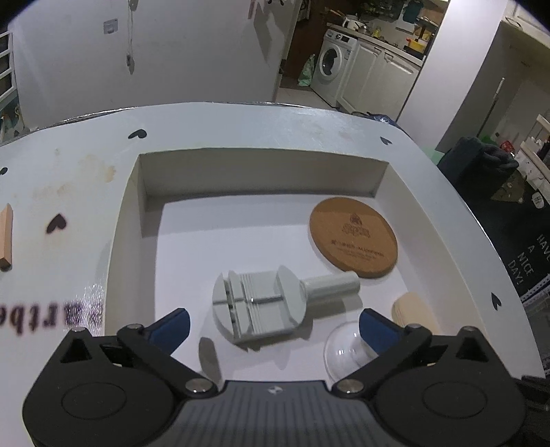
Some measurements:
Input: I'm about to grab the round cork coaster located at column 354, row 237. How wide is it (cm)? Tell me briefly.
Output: Looks like 10.0 centimetres.
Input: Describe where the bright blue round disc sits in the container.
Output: The round disc is brown, not bright blue, and it lies towards the back right of the container.
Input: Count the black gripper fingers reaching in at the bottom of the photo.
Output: There are two black gripper fingers.
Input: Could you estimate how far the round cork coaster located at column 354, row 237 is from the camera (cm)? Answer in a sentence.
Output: The depth is 24.2 centimetres.
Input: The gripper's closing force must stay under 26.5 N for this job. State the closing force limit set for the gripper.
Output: The closing force must stay under 26.5 N.
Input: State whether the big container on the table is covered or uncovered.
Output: Uncovered, open at the top
